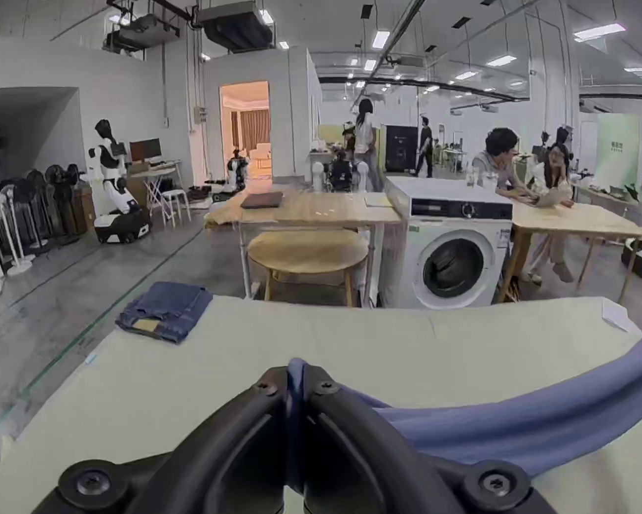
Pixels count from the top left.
| pixel <127, 96> depth from viewpoint | 3.77 m |
| pixel <278, 281> depth from viewpoint | 2.21 m |
| pixel <176, 191> distance to camera | 3.50 m |
